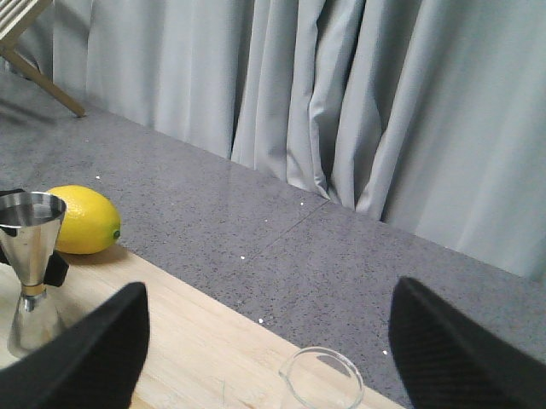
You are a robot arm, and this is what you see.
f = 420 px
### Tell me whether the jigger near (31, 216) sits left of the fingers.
Yes

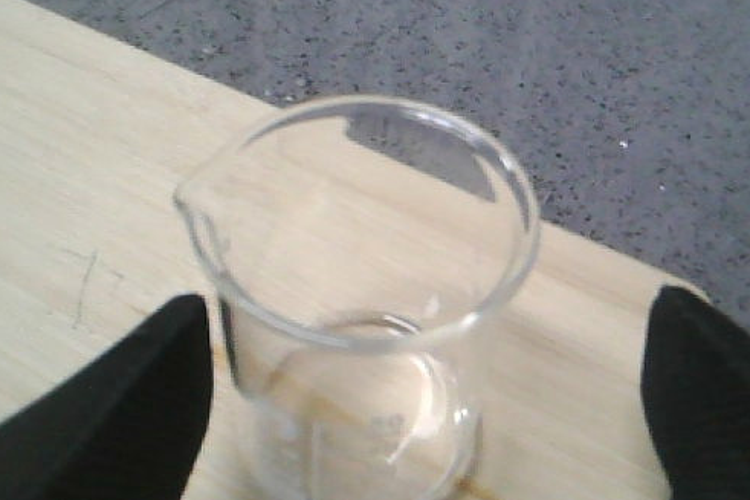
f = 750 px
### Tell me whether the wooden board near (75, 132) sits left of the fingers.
Yes

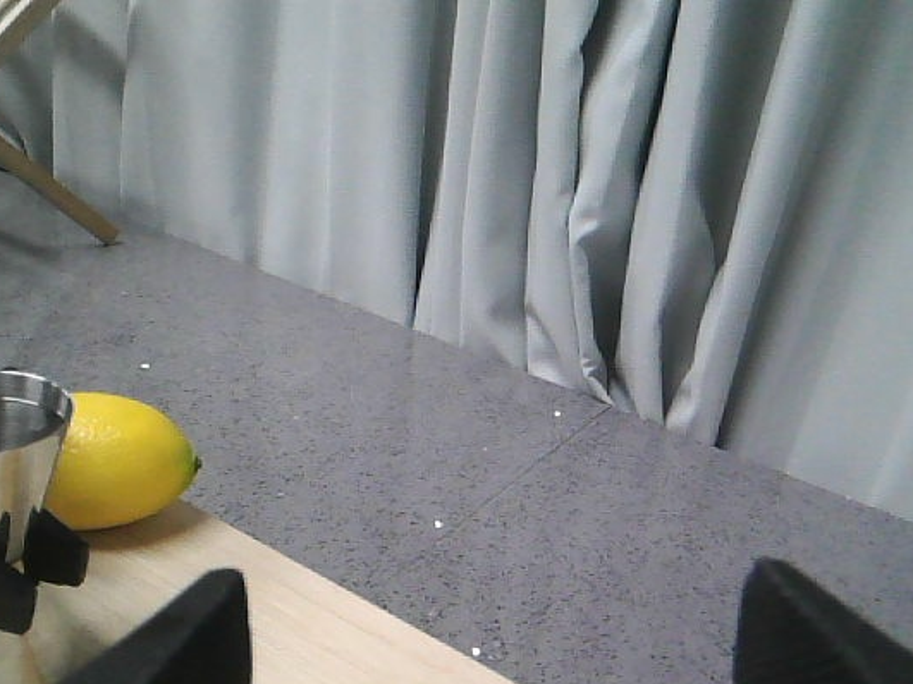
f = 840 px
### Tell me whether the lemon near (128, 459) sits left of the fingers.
Yes

